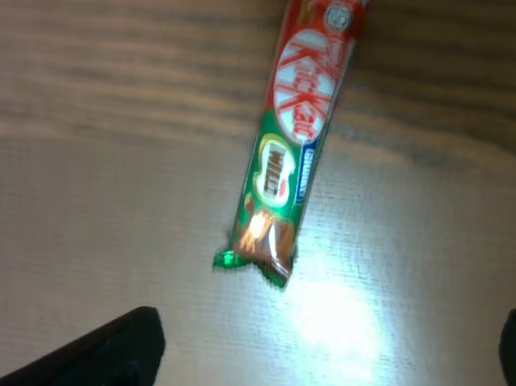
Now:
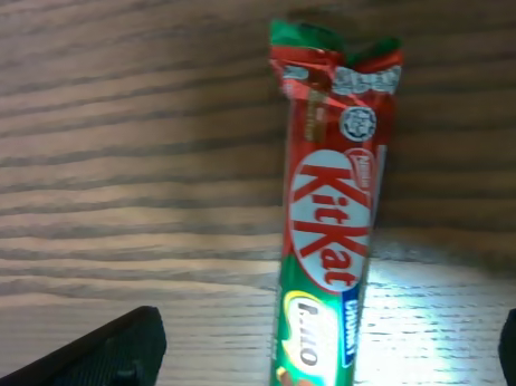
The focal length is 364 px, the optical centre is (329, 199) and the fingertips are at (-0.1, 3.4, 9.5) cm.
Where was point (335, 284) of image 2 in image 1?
[300, 134]
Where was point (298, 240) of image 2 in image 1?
[279, 96]
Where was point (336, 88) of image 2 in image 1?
out of view
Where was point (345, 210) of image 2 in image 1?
[318, 78]
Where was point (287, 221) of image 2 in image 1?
[273, 80]
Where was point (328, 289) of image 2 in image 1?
[295, 137]
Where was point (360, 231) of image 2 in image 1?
[326, 97]
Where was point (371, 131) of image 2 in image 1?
[347, 22]
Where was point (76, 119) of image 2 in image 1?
out of view
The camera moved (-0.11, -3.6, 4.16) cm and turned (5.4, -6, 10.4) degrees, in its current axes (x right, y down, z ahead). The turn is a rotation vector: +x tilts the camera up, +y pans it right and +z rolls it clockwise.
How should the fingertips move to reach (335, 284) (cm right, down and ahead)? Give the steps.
In image 1: (300, 134)
Lens distortion: small
Corrected for the turn = (300, 134) rotated by (-5.4, 6, -10.4) degrees = (330, 172)
Disparity in y = 172 - 284 = -112 px
Pixels from centre = 172 - 199 = -27 px
Depth = (focal length × move down - pixels from centre × move ahead) / disparity = (364 × (-3.6) - (-27) × 4.16) / (-112) = (-1310.4 - (-112.32)) / (-112) = -1198.08 / (-112) = 10.7 cm
Right of the camera = (x - centre x) × depth / focal length = (335 - 329) × 10.7 / 364 = 0.2 cm
Down from the camera = (y - centre y) × depth / focal length = (284 - 199) × 10.7 / 364 = 2.5 cm
Offset = (right, down, depth) - fingertips = (0.2, 2.5, 10.7) - (-0.1, 3.4, 9.5) = (0.3, -0.9, 1.2) cm
Between the fingers? maybe
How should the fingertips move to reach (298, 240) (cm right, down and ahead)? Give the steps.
In image 1: (279, 96)
Lens distortion: small
Corrected for the turn = (279, 96) rotated by (-5.4, 6, -10.4) degrees = (304, 140)
Disparity in y = 140 - 240 = -100 px
Pixels from centre = 140 - 199 = -59 px
Depth = (focal length × move down - pixels from centre × move ahead) / disparity = (364 × (-3.6) - (-59) × 4.16) / (-100) = (-1310.4 - (-245.44)) / (-100) = -1064.96 / (-100) = 10.6 cm
Right of the camera = (x - centre x) × depth / focal length = (298 - 329) × 10.6 / 364 = -0.9 cm
Down from the camera = (y - centre y) × depth / focal length = (240 - 199) × 10.6 / 364 = 1.2 cm
Offset = (right, down, depth) - fingertips = (-0.9, 1.2, 10.6) - (-0.1, 3.4, 9.5) = (-0.8, -2.2, 1.1) cm
Between the fingers? no
